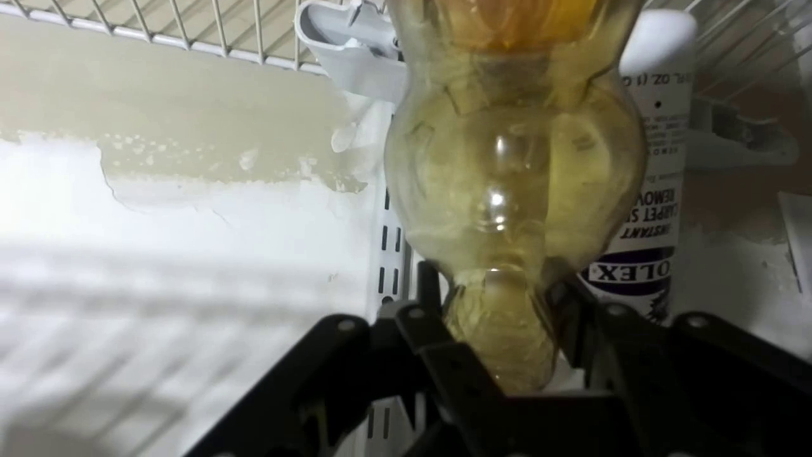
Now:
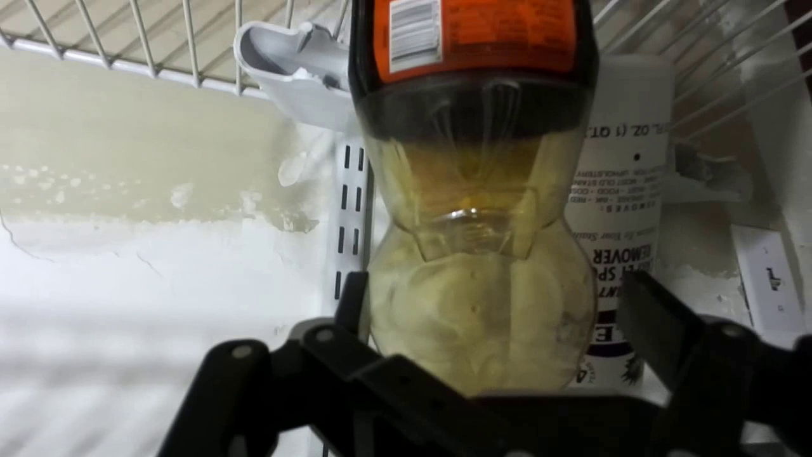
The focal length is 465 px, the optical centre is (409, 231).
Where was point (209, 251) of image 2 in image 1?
[272, 208]
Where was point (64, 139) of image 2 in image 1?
[152, 112]
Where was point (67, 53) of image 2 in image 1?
[156, 37]
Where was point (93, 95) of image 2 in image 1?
[175, 74]
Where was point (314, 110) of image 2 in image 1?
[363, 79]
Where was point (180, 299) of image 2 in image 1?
[248, 249]
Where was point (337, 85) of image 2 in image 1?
[384, 54]
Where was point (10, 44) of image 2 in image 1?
[111, 31]
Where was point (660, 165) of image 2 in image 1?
[683, 114]
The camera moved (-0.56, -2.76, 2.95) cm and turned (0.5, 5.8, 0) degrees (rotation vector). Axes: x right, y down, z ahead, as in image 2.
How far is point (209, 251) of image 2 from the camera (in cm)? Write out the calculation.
In image 1: (272, 208)
Lens distortion: small
With the camera's turn undone = (272, 208) rotated by (-0.5, -5.8, 0) degrees = (219, 211)
Disparity in y = 211 − 251 = -40 px
Pixels from centre = 211 − 231 = -20 px
Depth = (focal length × move down − pixels from centre × move ahead) ÷ disparity = (465 × (-2.76) − (-20) × 2.95) ÷ (-40) = (-1283.4 − (-59)) ÷ (-40) = -1224.4 ÷ (-40) = 30.6 cm
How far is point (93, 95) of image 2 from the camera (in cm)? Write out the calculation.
In image 1: (175, 74)
Lens distortion: small
With the camera's turn undone = (175, 74) rotated by (-0.5, -5.8, 0) degrees = (113, 69)
Disparity in y = 69 − 95 = -26 px
Pixels from centre = 69 − 231 = -162 px
Depth = (focal length × move down − pixels from centre × move ahead) ÷ disparity = (465 × (-2.76) − (-162) × 2.95) ÷ (-26) = (-1283.4 − (-477.9)) ÷ (-26) = -805.5 ÷ (-26) = 31.0 cm
